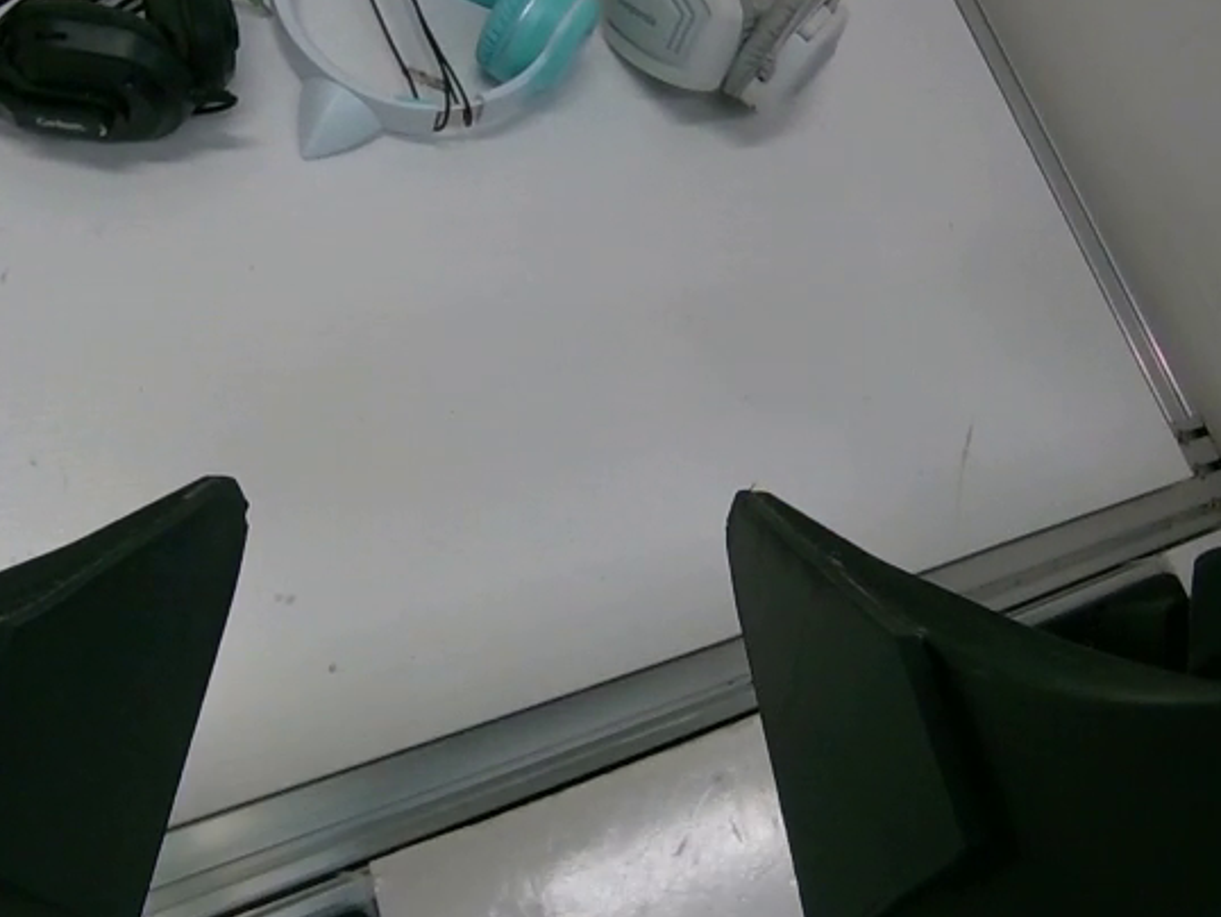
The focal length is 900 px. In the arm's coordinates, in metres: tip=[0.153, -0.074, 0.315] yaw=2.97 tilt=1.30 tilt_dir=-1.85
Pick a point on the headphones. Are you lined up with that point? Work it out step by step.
Headphones: at (80, 69)
Where the gripper would land, going straight down: (272, 674)
Offset right in the image ≈ -0.127 m
Offset up in the image ≈ 0.268 m
Image right, in the arm's axes = (cos(yaw), sin(yaw)) = (cos(2.97), sin(2.97)) = (-0.985, 0.171)
Image up, in the arm's axes = (-sin(yaw), cos(yaw)) = (-0.171, -0.985)
Move = offset right · image right + offset up · image up = -0.127 · (-0.985, 0.171) + 0.268 · (-0.171, -0.985) = (0.079, -0.286) m
Target = tip + move = (0.153, -0.074) + (0.079, -0.286) = (0.232, -0.360) m
Length of the move = √(0.079² + (-0.286)²) = 0.297 m
Lined up (within 0.02 m)? 0.297 ≥ 0.02, so no
